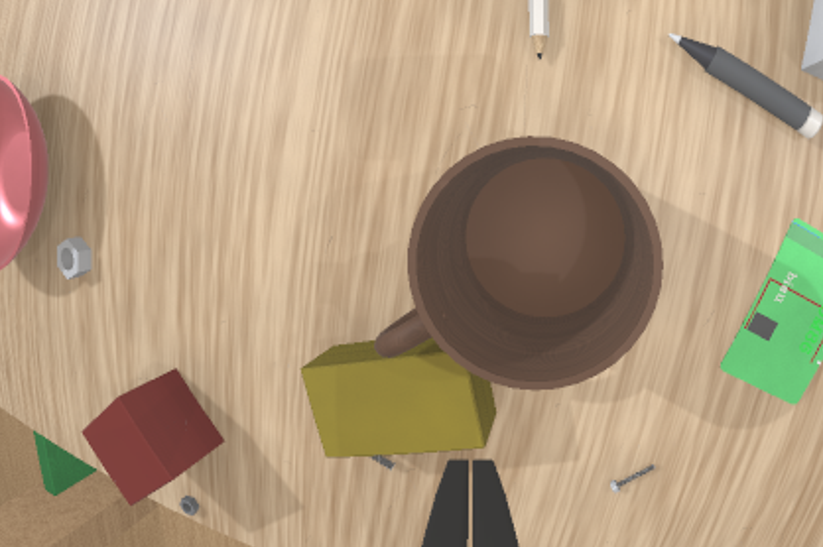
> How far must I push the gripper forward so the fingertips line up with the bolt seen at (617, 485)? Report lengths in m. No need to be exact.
About 0.13 meters.
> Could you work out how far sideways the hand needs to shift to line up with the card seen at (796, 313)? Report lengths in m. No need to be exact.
Probably 0.17 meters to the right.
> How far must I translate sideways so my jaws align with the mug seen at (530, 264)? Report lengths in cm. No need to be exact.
Just about 3 centimeters to the right.
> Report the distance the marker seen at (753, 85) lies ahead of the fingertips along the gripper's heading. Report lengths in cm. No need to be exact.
Approximately 15 centimeters.
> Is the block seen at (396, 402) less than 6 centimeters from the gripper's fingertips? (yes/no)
no
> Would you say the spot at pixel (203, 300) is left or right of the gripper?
My answer: left.
